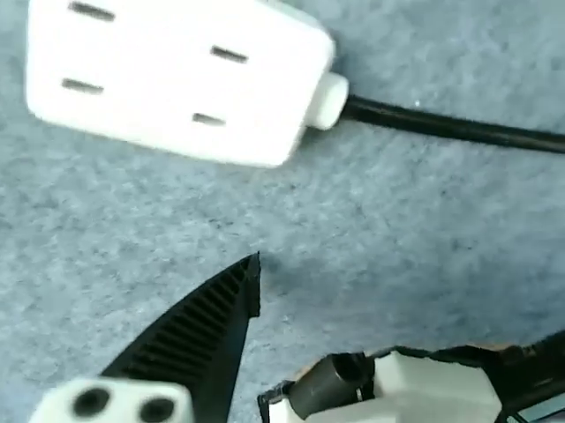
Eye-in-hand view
1. Give me the depth of the outlet block at pixel 168,79. Give it in cm. No need to be exact.
7
2. By what amount is the spot at 416,411 deeper than the spot at 523,242, in cm? No need to be exact.
3
3. For the spot at 62,65 and the spot at 385,385, whose distance to the camera is larger?
spot at 385,385
